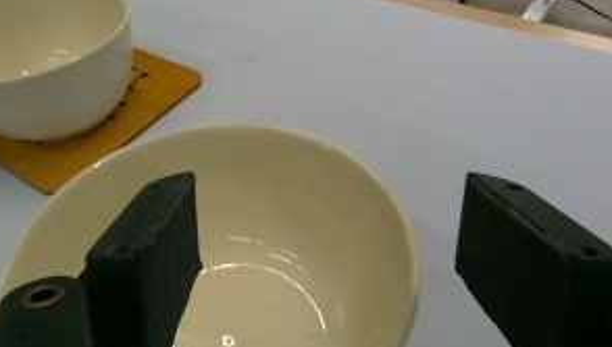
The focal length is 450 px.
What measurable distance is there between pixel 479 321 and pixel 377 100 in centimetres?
16.8

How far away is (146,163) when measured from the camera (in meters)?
0.189

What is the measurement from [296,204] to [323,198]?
1.5 centimetres

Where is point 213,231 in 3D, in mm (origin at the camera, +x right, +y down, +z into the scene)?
(-45, 28, 215)

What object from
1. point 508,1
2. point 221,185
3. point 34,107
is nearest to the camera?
point 221,185

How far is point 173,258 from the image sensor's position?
0.084m

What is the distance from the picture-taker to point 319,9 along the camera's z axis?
1.373 ft

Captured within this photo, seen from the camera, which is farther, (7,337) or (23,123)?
(23,123)

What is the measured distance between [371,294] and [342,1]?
323mm

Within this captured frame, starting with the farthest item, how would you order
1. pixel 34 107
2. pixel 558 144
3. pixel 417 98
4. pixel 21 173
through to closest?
1. pixel 417 98
2. pixel 558 144
3. pixel 21 173
4. pixel 34 107

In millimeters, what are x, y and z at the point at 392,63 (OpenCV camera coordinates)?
(67, -86, 358)

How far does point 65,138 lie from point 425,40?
11.27 inches

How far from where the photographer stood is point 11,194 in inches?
10.17

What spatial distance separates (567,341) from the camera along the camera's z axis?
0.240 feet

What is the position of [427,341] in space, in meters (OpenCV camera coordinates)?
(0.055, 0.076, 0.205)

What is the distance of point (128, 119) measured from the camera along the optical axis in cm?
30.1

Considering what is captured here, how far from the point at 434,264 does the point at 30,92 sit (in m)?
0.229

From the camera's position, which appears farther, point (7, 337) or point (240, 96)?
point (240, 96)

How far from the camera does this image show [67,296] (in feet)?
0.210

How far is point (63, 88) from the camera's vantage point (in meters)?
0.241

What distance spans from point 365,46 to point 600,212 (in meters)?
0.207

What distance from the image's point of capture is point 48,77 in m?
0.231

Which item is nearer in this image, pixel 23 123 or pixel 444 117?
pixel 23 123
